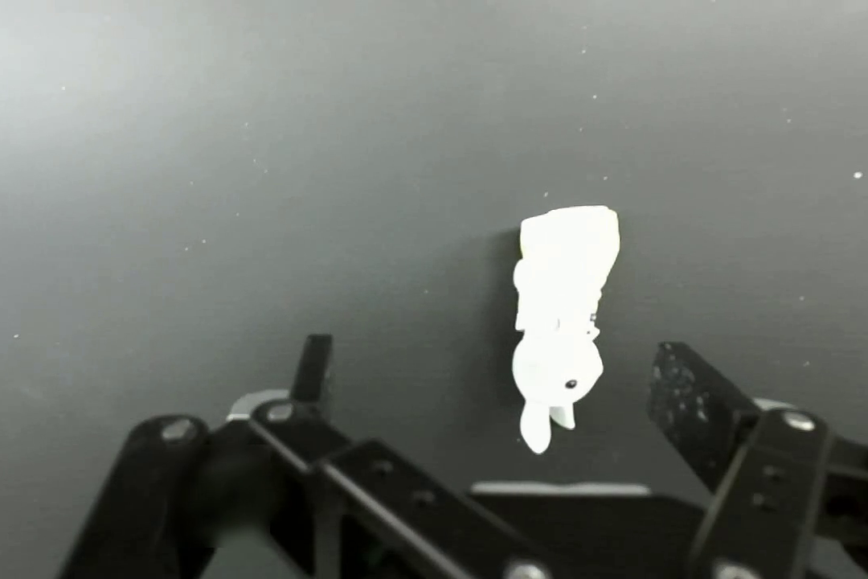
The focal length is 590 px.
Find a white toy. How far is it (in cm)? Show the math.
Position in the image: (571, 236)
Edges: (540, 452), (574, 207)
Size in pixels = sqrt((574 - 540)^2 + (452 - 207)^2) = 247 px
Real size: about 10.1 cm
Depth = focal length * real size / size in pixels = 590 * 10.1 / 247 = 24.1 cm
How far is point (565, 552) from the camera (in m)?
0.084
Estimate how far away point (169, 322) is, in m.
0.260
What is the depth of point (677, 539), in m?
0.087
